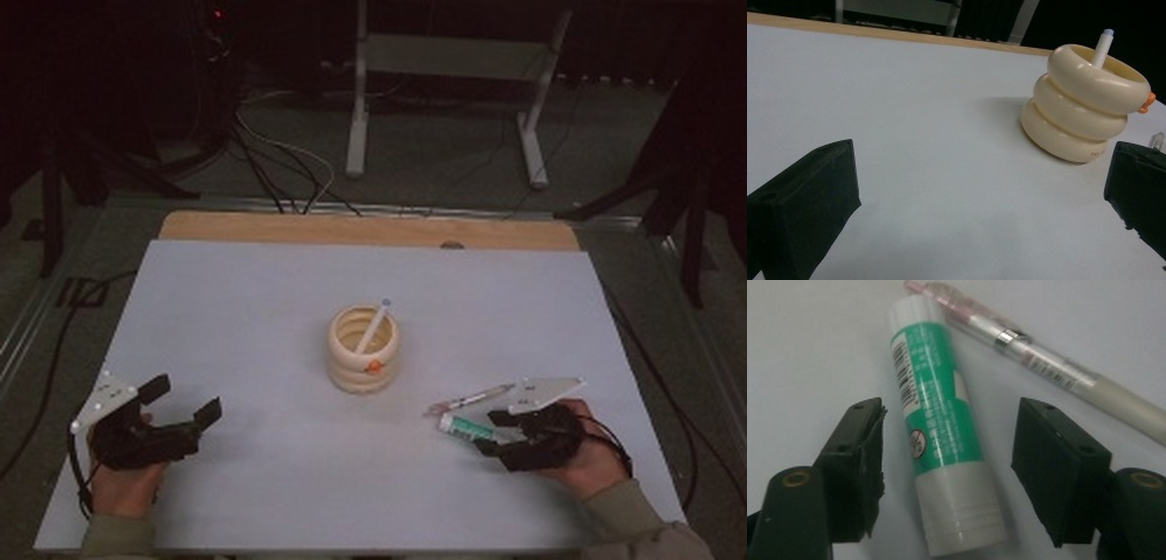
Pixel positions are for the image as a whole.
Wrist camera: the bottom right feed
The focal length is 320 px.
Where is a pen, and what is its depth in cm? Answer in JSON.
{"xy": [1064, 367], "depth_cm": 13.1}
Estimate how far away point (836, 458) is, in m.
0.069
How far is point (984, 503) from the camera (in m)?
0.103
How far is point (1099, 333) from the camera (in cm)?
14.8
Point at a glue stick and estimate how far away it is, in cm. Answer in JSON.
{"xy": [938, 424], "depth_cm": 11.1}
